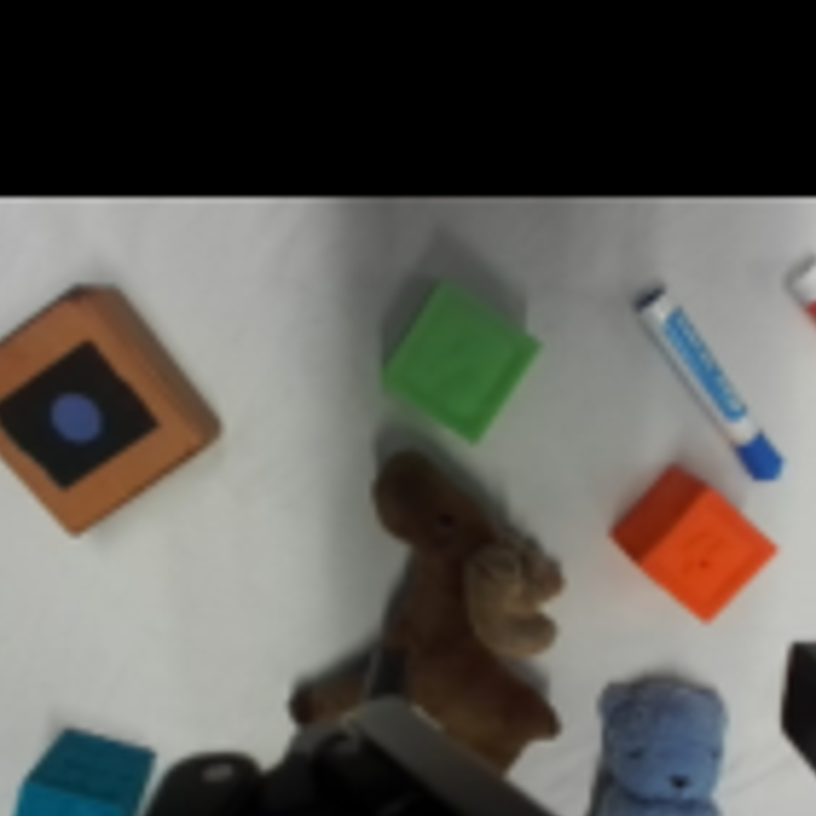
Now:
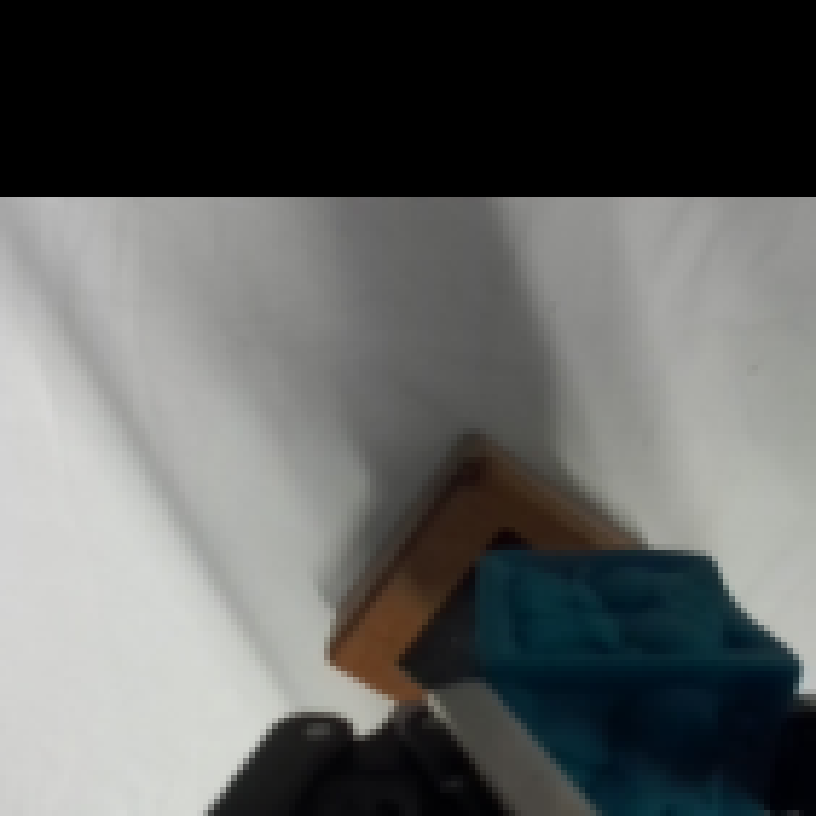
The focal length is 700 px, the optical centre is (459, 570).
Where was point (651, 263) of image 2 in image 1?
[258, 226]
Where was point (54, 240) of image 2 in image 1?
out of view
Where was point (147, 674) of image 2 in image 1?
out of view
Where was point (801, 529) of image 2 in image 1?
[325, 445]
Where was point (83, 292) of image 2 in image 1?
out of view
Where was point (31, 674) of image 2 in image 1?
out of view
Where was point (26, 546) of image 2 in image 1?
out of view
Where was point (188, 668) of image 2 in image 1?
out of view
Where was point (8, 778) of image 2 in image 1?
out of view
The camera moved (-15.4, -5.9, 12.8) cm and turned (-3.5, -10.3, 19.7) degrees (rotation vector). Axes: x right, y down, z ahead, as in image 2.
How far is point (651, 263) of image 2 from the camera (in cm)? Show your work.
Match in image 1: (258, 226)
Lens distortion: small
Corrected for the turn = (258, 226) rotated by (3.5, 10.3, -19.7) degrees = (275, 257)
Disparity in x = 275 - 651 = -376 px
Pixels from centre = 275 - 459 = -184 px
Depth = (focal length * move right - pixels from centre * move ahead) / disparity = (700 * (-15.4) - (-184) * 12.8) / (-376) = (-10780 - (-2355.2)) / (-376) = -8424.8 / (-376) = 22.4 cm
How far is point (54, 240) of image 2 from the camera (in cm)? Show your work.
Match in image 1: out of view, so can't triangulate
Estimated depth ≈ 21.8 cm
